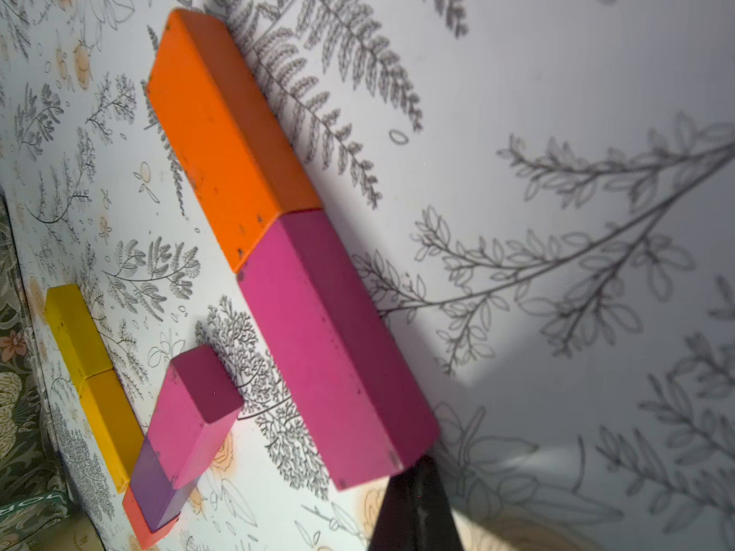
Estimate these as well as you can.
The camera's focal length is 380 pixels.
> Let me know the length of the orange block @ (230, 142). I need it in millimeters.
roughly 58 millimeters
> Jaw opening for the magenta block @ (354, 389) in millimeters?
roughly 29 millimeters
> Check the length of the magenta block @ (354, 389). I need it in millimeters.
roughly 58 millimeters
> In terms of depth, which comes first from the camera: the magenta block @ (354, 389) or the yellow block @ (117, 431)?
the magenta block
